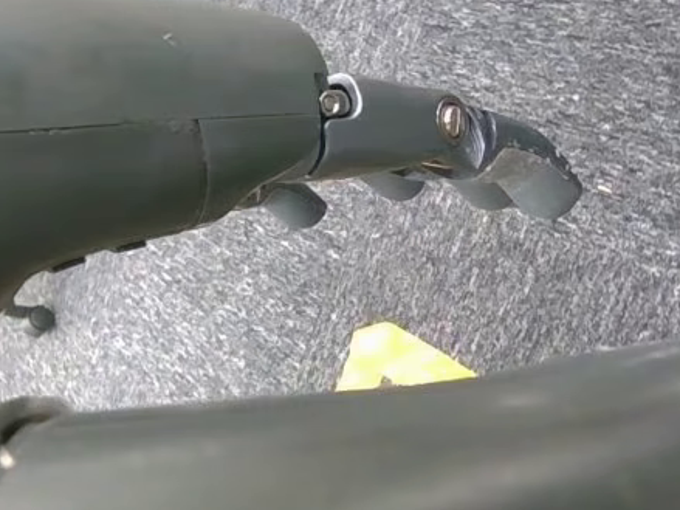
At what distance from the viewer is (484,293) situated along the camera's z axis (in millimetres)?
791

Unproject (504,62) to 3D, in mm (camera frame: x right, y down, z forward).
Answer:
(193, -224, 793)

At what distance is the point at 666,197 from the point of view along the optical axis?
66.3cm

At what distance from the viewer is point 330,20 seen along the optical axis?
98.0cm

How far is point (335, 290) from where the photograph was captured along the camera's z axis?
954mm

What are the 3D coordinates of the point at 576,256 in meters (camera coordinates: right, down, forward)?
(0.257, 0.002, 0.721)

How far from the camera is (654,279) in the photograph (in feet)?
2.183

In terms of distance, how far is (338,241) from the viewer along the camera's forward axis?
3.113ft

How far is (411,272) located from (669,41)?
387 mm

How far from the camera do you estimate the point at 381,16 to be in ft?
3.013

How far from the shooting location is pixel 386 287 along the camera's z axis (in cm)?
88.7

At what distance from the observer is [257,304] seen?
1056mm

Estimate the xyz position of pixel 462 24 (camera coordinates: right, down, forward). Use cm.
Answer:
(15.1, -28.3, 83.4)
